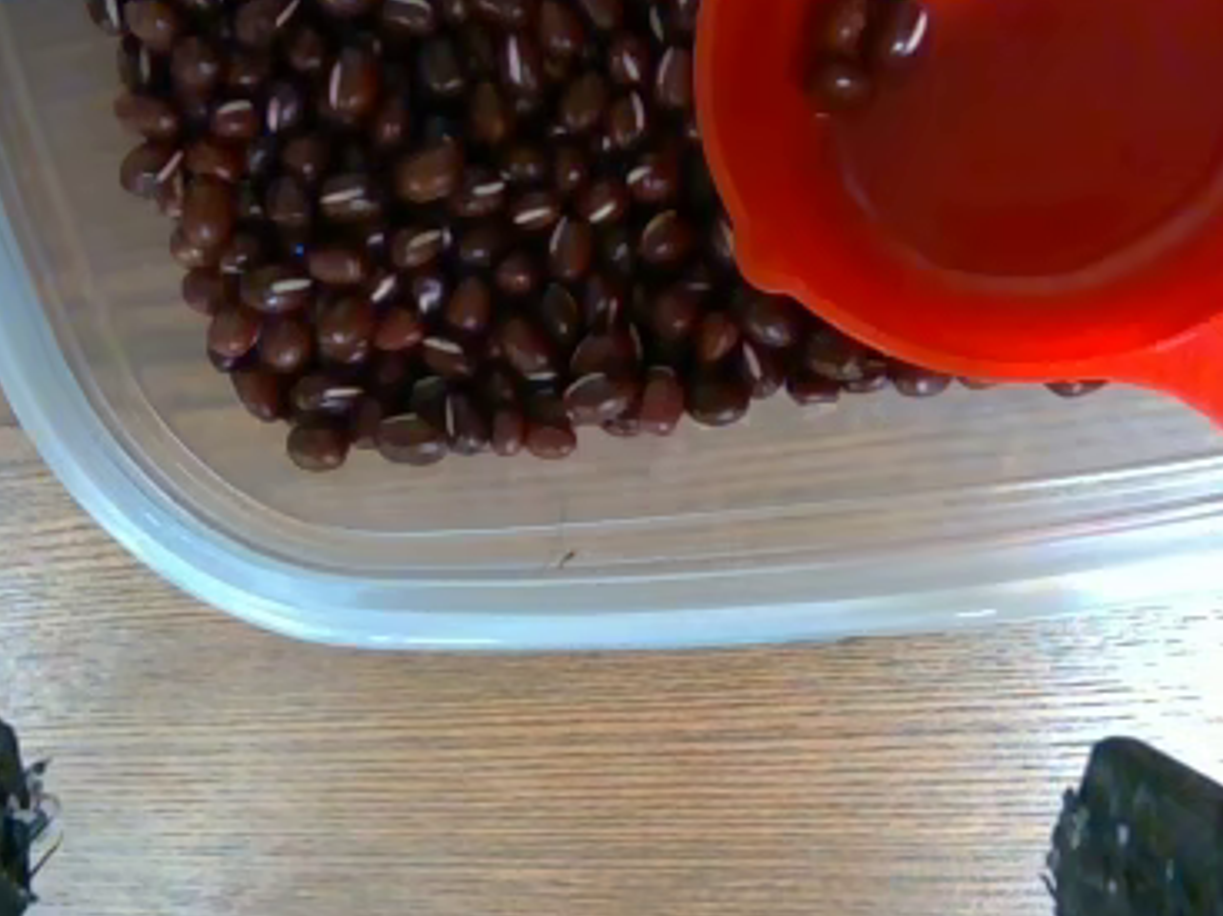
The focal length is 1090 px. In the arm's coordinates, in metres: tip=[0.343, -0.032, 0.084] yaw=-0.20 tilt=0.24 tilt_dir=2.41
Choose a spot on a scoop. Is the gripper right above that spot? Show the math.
Scoop: pixel (1091, 208)
Going straight down, the gripper lands at: (599, 662)
Offset right in the picture ≈ 0.047 m
Offset up in the picture ≈ 0.046 m
Picture right, in the arm's axes = (cos(yaw), sin(yaw)) = (cos(-0.20), sin(-0.20)) = (0.980, -0.199)
Picture up, in the arm's axes = (-sin(yaw), cos(yaw)) = (0.199, 0.980)
Move = offset right * picture right + offset up * picture up = 0.047 * (0.980, -0.199) + 0.046 * (0.199, 0.980) = (0.055, 0.036) m
New position = tip + move = (0.343, -0.032) + (0.055, 0.036) = (0.398, 0.004) m
Distance to move = sqrt(0.055^2 + 0.036^2) = 0.066 m
Lined up (within 0.02 m)? 0.066 >= 0.02, so no
